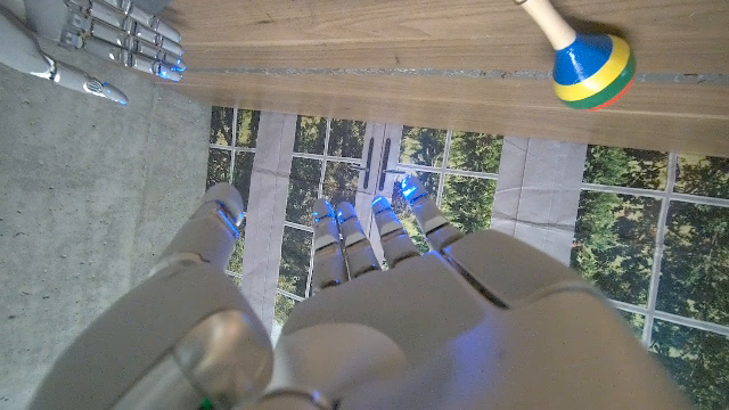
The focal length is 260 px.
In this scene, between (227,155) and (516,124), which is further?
(227,155)

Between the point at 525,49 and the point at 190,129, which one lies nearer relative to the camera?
the point at 525,49

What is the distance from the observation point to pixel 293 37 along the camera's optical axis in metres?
0.348

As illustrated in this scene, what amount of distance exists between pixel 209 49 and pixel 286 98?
0.198 meters

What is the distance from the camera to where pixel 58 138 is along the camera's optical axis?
1.983ft

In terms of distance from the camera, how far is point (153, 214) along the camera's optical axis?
0.816 meters

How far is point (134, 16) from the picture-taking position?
310 mm

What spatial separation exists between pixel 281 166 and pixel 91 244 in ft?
1.775

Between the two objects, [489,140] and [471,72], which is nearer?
[471,72]

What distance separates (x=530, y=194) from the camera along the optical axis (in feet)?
1.771

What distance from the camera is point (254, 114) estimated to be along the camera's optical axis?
838 mm

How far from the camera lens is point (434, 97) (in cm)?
44.2

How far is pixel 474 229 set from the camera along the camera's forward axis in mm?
579

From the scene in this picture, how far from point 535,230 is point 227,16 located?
0.640 meters

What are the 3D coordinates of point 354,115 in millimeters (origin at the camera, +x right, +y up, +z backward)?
(-10, 223, -649)

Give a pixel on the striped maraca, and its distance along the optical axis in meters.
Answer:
[588,70], 0.222 meters

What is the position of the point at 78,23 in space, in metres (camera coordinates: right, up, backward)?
(-0.312, 0.192, -0.285)

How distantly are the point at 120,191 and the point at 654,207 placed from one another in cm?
125.4
